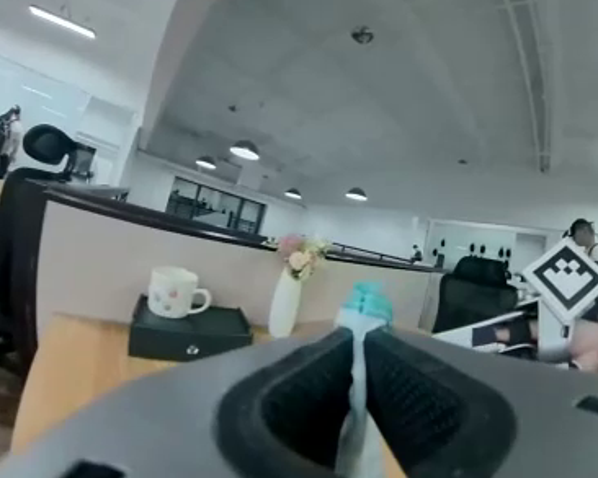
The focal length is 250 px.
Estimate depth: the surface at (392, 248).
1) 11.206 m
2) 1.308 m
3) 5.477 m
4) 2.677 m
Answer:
3
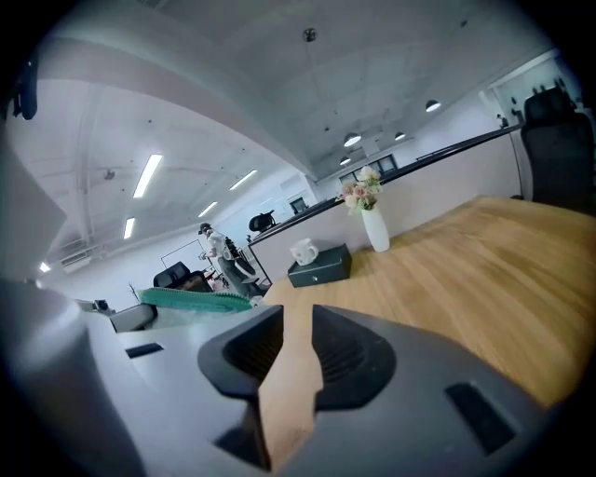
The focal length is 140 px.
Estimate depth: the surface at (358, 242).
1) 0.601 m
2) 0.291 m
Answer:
1
